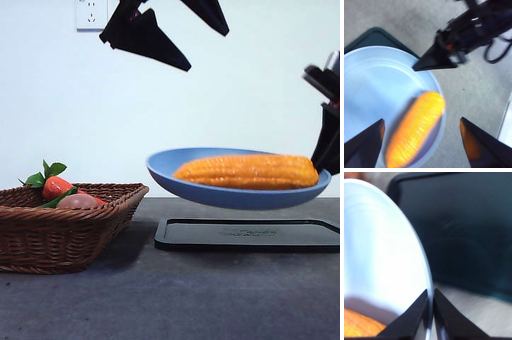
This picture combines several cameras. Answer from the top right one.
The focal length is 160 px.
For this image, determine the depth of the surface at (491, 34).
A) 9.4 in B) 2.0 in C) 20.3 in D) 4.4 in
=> A
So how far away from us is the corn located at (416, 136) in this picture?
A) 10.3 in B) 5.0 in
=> A
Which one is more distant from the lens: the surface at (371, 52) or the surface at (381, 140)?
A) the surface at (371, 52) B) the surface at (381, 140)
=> A
